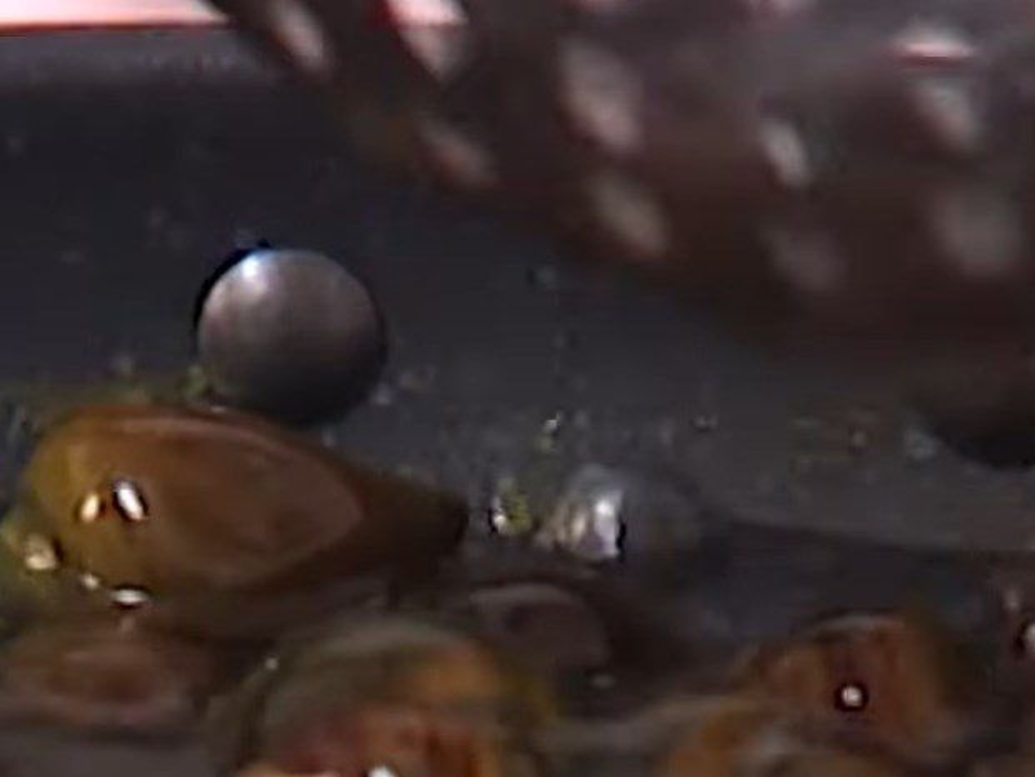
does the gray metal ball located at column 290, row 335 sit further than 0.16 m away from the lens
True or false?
true
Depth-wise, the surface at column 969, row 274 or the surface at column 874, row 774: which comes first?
Pretty sure it's the surface at column 969, row 274.
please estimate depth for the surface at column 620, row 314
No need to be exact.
About 0.23 m from the camera.
